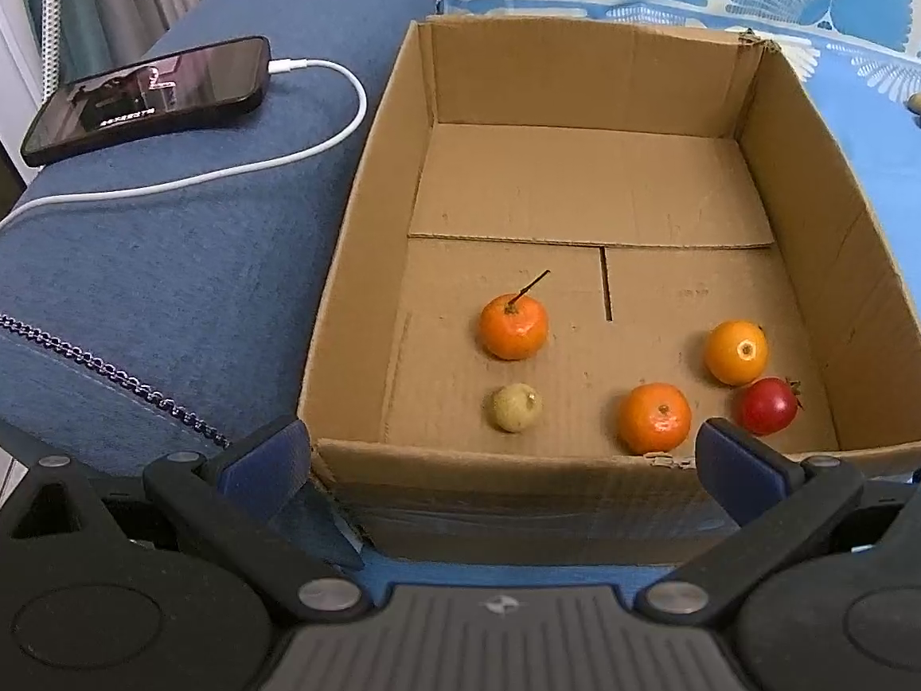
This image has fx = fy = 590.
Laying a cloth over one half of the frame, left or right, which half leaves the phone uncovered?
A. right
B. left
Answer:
A.
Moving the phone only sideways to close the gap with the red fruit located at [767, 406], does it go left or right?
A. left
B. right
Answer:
B.
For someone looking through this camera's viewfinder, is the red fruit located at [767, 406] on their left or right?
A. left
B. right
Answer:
B.
